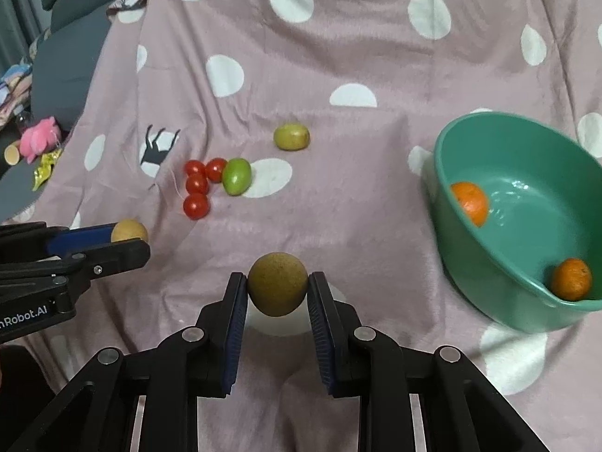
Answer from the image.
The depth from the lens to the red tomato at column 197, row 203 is twelve inches.
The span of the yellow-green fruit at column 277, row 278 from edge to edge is one inch.
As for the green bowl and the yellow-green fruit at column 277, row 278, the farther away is the green bowl.
